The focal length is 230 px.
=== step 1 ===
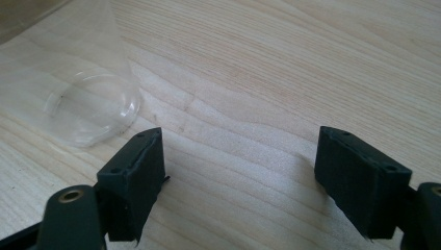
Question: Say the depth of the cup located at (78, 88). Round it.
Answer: approx. 5 in

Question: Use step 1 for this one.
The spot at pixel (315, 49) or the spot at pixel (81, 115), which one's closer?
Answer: the spot at pixel (81, 115)

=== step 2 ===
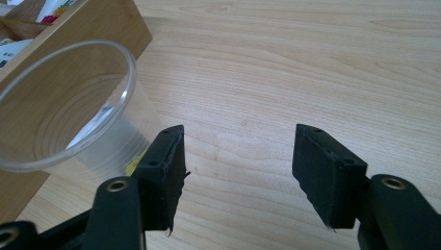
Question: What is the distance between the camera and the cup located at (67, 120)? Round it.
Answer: approx. 5 in

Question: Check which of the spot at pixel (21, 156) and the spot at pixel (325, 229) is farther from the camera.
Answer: the spot at pixel (325, 229)

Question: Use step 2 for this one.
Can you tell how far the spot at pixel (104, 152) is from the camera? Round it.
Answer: approx. 4 in

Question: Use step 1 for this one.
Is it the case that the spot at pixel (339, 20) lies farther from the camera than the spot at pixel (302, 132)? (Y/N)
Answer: Y

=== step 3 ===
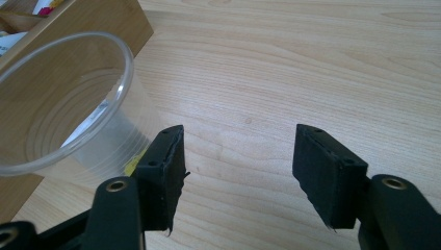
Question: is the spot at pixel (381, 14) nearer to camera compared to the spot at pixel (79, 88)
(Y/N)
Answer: N

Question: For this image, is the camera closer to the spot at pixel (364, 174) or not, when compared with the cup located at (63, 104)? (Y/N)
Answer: Y

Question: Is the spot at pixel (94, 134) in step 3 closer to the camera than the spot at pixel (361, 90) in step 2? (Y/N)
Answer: Y

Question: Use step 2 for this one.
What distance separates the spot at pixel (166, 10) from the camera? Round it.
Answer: approx. 12 in

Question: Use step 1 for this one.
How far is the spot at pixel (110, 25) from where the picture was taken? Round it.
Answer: approx. 6 in

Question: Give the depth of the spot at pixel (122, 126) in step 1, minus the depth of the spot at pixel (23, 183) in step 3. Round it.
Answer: -2 in

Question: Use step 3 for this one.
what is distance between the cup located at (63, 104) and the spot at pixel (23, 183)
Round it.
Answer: approx. 4 in

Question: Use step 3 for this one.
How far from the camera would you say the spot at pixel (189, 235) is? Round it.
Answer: approx. 6 in

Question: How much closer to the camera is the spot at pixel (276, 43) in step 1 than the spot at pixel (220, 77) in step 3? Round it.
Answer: 2 in

